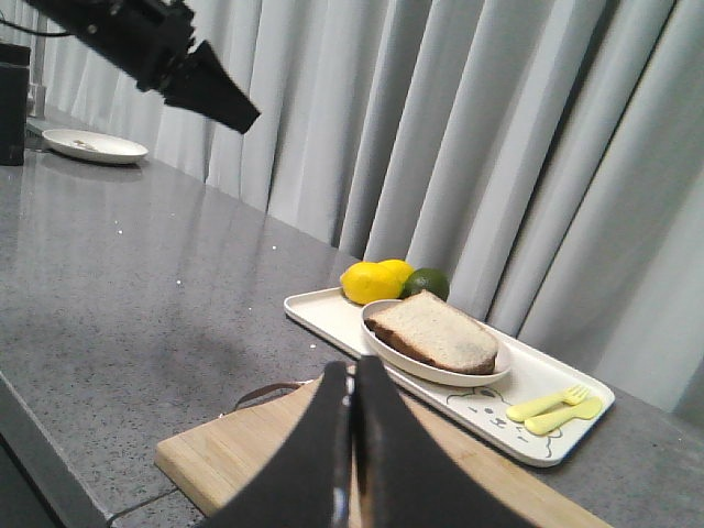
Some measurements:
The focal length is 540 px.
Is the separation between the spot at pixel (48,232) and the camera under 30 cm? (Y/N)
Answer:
N
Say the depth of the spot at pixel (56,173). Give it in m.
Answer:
approximately 1.062 m
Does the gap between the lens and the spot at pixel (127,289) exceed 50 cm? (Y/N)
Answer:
Y
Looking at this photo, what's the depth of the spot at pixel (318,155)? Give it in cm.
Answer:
approximately 106.3 cm
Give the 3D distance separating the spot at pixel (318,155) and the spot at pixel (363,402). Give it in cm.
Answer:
approximately 99.6 cm
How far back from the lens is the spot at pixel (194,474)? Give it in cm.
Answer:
approximately 37.5 cm
